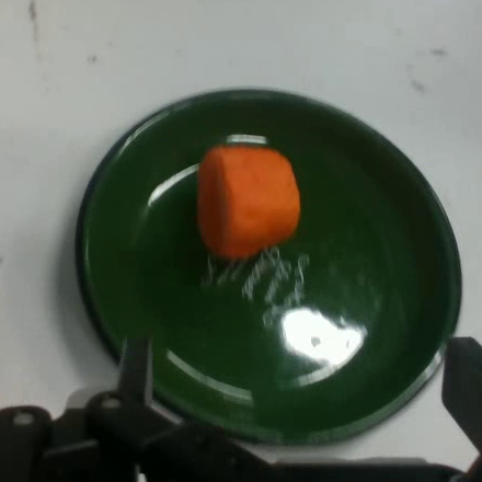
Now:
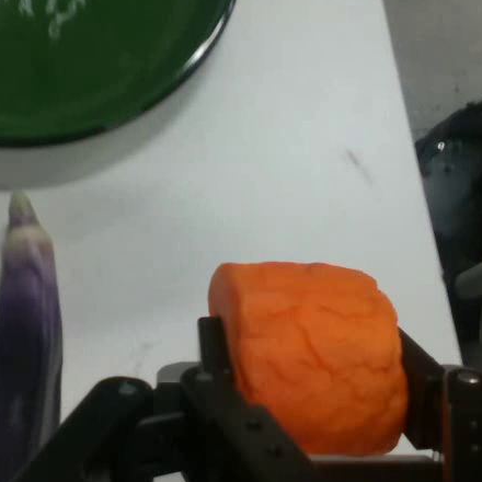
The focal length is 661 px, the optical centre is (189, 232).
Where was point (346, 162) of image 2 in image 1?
out of view
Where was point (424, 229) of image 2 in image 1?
out of view
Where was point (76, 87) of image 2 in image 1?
[277, 378]
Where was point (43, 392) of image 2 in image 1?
out of view
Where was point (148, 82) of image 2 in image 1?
[347, 398]
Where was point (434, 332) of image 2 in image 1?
out of view
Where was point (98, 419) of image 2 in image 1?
on the gripper
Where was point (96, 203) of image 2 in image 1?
out of view
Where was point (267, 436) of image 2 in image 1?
on the gripper
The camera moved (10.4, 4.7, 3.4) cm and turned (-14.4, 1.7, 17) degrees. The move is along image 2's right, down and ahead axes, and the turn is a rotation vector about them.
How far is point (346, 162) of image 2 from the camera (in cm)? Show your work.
Same point in image 1: out of view, so can't triangulate
Estimated depth ~ 34.5 cm
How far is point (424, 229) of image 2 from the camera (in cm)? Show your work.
Same point in image 1: out of view, so can't triangulate
Estimated depth ~ 33.8 cm
